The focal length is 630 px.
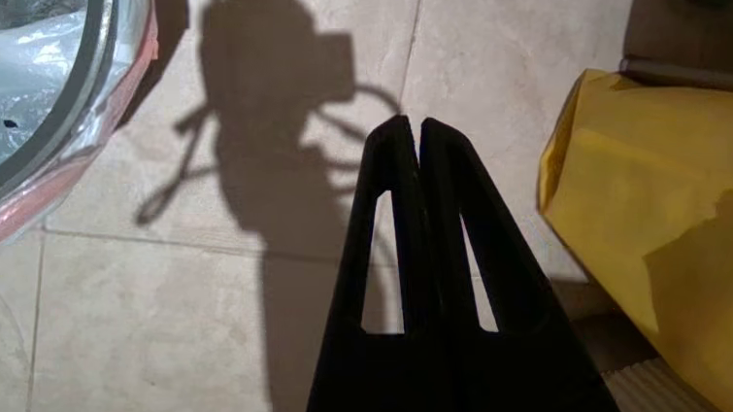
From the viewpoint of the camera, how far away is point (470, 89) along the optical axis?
590 millimetres

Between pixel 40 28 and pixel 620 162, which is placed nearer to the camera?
pixel 40 28

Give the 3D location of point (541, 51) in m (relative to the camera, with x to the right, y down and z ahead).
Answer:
(0.168, -0.149, 0.594)

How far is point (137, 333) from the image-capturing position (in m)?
0.604

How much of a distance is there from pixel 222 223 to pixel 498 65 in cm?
30.0

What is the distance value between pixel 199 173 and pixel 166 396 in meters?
0.229

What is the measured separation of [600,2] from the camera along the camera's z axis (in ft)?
1.928

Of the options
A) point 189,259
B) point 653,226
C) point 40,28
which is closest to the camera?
point 40,28

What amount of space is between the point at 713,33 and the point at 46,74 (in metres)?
0.620

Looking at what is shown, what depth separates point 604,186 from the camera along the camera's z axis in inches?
21.35

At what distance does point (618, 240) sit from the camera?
0.544m

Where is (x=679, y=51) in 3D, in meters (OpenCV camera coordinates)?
(0.315, -0.155, 0.619)

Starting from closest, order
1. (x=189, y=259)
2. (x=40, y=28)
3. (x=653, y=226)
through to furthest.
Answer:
1. (x=40, y=28)
2. (x=653, y=226)
3. (x=189, y=259)

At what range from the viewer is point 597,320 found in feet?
2.252

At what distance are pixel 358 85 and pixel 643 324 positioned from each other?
0.338m

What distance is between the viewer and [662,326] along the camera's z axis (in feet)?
1.819

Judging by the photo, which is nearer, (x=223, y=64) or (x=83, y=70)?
(x=83, y=70)

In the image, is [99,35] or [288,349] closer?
[99,35]

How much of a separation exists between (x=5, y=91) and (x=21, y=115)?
0.49 inches

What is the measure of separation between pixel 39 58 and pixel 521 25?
43.5 cm

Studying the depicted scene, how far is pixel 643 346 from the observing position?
623mm

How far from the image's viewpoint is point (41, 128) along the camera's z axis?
0.285m

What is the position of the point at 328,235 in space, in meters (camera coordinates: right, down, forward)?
(-0.037, 0.028, 0.614)
